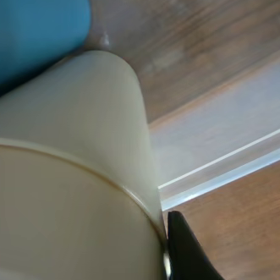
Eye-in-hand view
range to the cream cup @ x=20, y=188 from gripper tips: 0.049 metres
